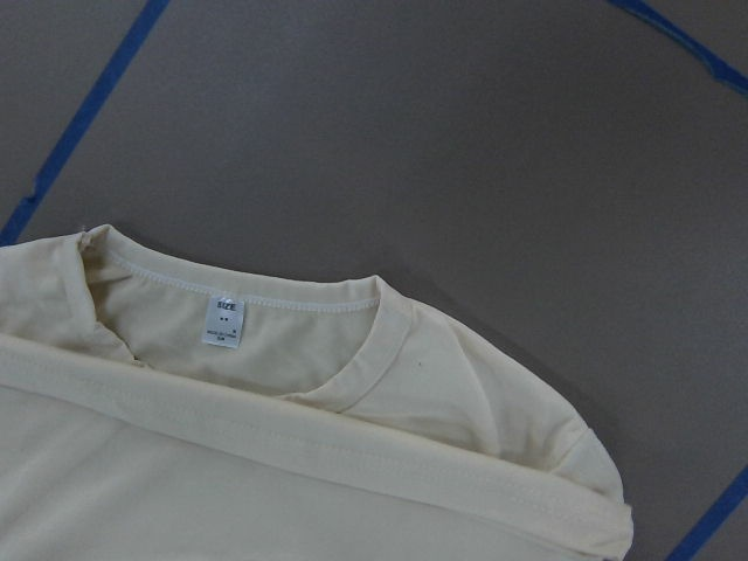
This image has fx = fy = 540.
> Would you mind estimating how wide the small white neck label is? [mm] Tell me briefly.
Something like 20mm.
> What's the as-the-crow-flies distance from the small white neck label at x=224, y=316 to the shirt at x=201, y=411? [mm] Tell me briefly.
~53mm
